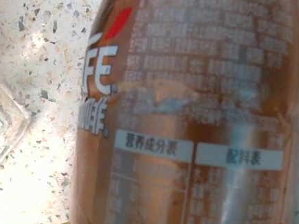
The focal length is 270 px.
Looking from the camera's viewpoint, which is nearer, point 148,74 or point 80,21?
point 148,74

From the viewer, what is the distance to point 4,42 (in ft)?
0.40

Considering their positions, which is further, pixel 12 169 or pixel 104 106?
pixel 12 169

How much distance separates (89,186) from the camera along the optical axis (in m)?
0.06

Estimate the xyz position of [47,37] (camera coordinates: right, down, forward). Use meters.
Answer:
(-0.042, -0.031, 0.117)

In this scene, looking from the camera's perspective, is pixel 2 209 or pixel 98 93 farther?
pixel 2 209

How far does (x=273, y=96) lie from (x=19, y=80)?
0.10m

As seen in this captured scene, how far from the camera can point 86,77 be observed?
0.07 meters

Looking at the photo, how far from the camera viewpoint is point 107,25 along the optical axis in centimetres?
6.8

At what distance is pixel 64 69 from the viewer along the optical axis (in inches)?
4.53

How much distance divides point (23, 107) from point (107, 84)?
0.238 feet

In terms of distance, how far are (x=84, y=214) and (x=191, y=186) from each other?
28mm

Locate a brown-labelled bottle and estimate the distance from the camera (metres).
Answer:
(198, 140), 0.052 metres

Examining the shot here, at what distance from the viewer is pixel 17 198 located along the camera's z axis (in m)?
0.12

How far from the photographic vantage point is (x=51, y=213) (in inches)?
4.55

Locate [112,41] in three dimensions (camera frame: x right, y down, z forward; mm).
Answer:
(-8, -16, 65)

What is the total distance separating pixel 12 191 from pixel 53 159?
2.6 centimetres

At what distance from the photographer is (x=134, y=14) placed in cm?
6.3
